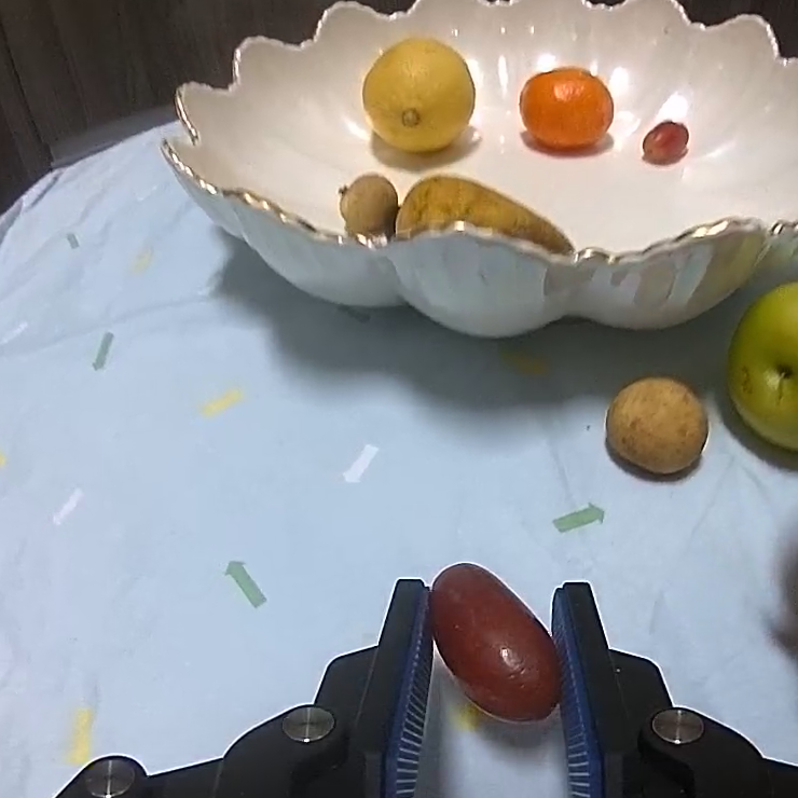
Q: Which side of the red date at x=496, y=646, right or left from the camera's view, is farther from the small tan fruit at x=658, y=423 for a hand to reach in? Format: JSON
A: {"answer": "left"}
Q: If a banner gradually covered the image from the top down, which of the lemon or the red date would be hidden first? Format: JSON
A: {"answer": "the lemon"}
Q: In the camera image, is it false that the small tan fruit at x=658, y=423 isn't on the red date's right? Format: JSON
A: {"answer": "yes"}
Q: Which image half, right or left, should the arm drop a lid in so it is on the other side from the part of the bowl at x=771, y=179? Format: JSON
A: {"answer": "left"}
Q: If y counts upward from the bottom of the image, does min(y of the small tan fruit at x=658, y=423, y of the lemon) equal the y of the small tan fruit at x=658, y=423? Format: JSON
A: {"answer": "yes"}
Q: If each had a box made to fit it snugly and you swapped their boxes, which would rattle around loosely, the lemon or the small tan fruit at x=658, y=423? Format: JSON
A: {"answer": "the small tan fruit"}
